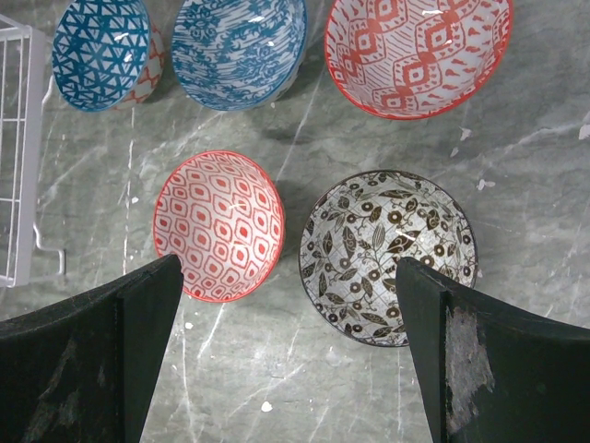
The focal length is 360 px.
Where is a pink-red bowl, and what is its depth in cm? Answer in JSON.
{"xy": [218, 224], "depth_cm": 33.2}
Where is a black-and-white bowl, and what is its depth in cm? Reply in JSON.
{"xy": [387, 254], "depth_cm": 28.6}
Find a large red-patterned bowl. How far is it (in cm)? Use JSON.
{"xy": [417, 51], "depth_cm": 27.9}
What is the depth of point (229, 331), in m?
0.340
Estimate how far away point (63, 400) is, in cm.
7.3
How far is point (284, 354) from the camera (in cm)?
32.2
